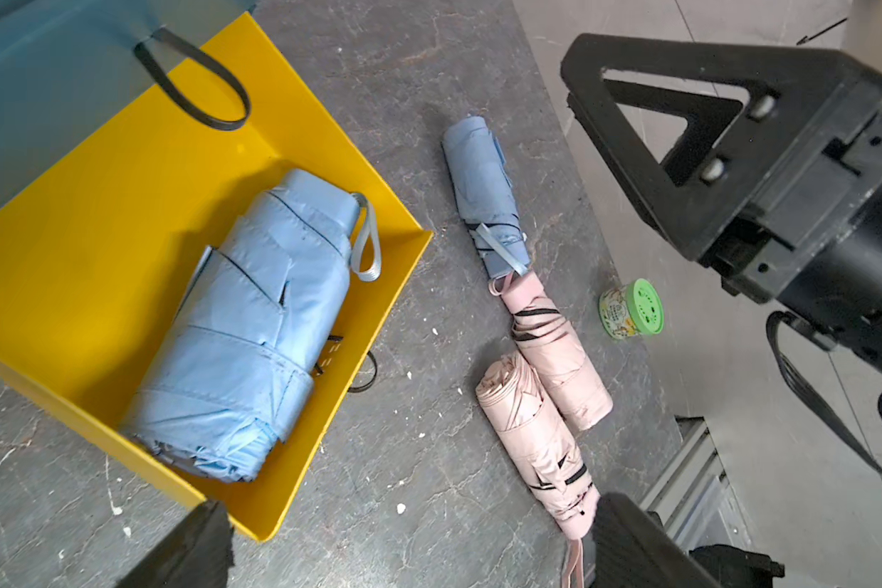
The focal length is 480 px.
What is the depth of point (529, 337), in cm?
50.1
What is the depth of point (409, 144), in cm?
50.9
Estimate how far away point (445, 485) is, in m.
0.41
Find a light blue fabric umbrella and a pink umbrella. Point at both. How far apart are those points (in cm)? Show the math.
Light blue fabric umbrella: pixel (217, 404), depth ≈ 20.8 cm
Pink umbrella: pixel (544, 333), depth ≈ 49.9 cm
Offset in the image plane ≈ 22.3 cm
Depth offset = 49.9 - 20.8 = 29.1 cm
Distance = sqrt(offset in the image plane^2 + depth offset^2) = sqrt(22.3^2 + 29.1^2) = 36.7 cm
